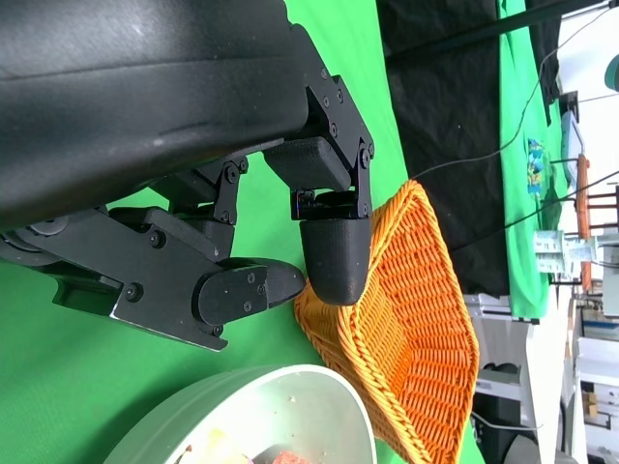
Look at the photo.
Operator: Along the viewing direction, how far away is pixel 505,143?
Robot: 30.3 in or so.
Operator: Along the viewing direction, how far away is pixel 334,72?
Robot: 16.2 in or so.
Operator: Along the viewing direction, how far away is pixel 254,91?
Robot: 3.0 in or so.
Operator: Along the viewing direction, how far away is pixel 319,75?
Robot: 4.5 in or so.
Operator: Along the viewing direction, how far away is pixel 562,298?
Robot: 57.4 in or so.
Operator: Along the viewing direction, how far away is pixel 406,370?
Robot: 19.4 in or so.
